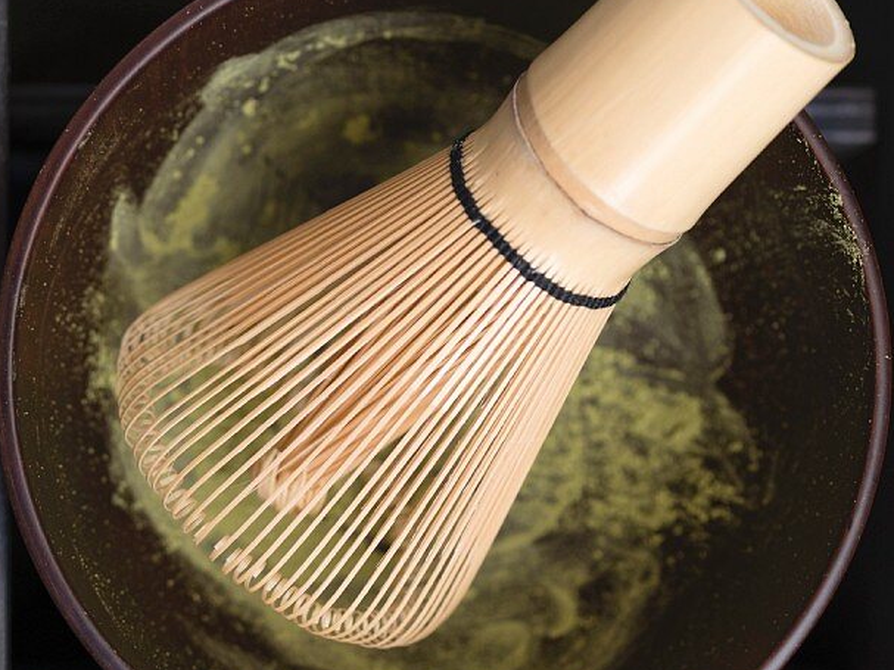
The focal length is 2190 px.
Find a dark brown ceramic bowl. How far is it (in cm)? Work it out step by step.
Location: (682, 644)
Opposite edges: (13, 255), (844, 566)
Span in pixels = √((844 − 13)² + (566 − 255)²) = 887 px
Actual span ≈ 12.1 cm
Distance = focal length × actual span / span in pixels = 2190 × 12.1 / 887 = 29.9 cm
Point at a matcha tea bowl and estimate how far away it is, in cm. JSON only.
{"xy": [617, 482], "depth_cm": 32.3}
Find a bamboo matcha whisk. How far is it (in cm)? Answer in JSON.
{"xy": [461, 296], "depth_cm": 28.1}
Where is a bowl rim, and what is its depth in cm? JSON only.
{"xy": [97, 635], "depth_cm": 28.4}
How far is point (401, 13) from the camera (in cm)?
30.7
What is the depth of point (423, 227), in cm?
28.3
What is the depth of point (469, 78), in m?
0.316
